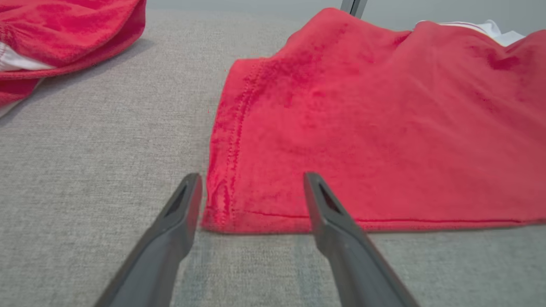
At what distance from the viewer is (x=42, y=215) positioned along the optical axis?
116 mm

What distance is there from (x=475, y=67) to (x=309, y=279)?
272 millimetres

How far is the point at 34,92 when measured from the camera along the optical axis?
17.5 cm

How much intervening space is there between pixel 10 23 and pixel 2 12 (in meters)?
0.05

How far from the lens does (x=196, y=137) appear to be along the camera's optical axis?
16.2 centimetres

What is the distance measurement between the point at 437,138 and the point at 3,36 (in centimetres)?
29.4

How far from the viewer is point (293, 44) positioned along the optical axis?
0.655 ft

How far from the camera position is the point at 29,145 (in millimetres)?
142

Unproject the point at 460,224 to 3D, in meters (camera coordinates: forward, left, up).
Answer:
(0.144, -0.105, -0.040)

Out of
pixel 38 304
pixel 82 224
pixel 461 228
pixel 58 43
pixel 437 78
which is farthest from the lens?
pixel 437 78

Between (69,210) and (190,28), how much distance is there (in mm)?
234

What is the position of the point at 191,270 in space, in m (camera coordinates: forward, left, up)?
(0.111, 0.037, -0.053)

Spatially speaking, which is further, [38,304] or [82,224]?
[82,224]

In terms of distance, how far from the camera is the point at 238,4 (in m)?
0.61

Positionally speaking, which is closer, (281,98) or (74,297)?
(74,297)

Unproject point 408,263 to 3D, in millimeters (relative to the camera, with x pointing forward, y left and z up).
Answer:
(127, -67, -55)

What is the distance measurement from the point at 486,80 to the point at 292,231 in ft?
0.81

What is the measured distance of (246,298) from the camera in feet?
0.35

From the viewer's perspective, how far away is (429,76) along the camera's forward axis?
23.1 cm

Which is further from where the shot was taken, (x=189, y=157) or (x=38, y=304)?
(x=189, y=157)

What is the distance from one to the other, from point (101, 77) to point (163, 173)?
11.7 centimetres

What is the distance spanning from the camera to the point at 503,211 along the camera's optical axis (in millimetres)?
153

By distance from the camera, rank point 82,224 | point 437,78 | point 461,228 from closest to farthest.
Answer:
1. point 82,224
2. point 461,228
3. point 437,78
